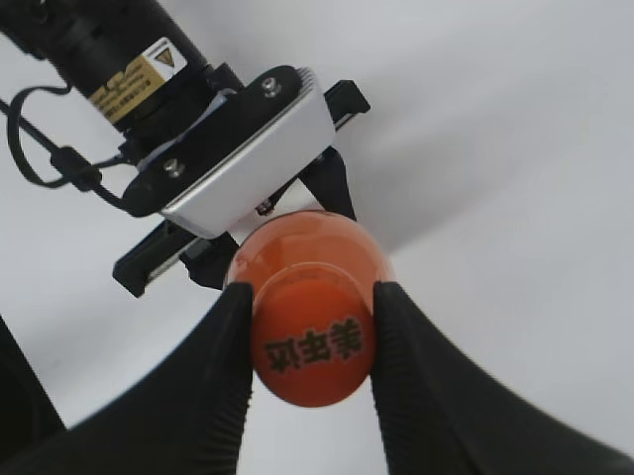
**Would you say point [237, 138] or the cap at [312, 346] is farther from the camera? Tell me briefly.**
Of point [237, 138] and the cap at [312, 346], the more distant from the viewpoint is point [237, 138].

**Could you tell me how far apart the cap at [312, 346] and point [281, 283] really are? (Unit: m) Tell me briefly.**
From the cap at [312, 346] to point [281, 283] it is 0.016 m.

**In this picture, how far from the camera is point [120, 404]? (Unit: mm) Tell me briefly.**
The estimated depth of point [120, 404] from the camera is 72 mm.

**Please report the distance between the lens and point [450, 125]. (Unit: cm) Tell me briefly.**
Point [450, 125] is at a depth of 34.9 cm.

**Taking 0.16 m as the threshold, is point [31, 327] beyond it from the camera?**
yes

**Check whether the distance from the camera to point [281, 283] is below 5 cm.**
no

